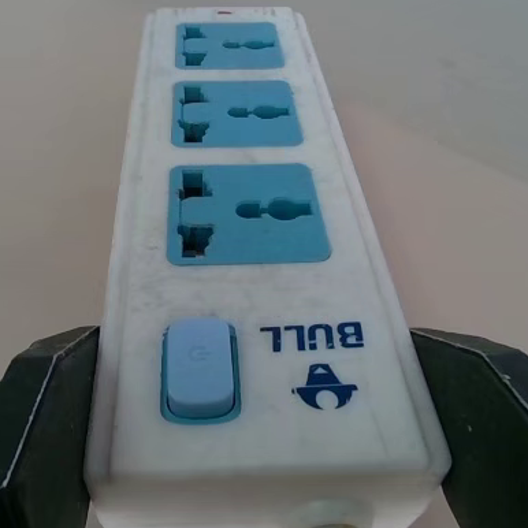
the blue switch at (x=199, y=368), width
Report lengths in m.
0.012 m
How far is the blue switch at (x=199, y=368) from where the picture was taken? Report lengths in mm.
84 mm
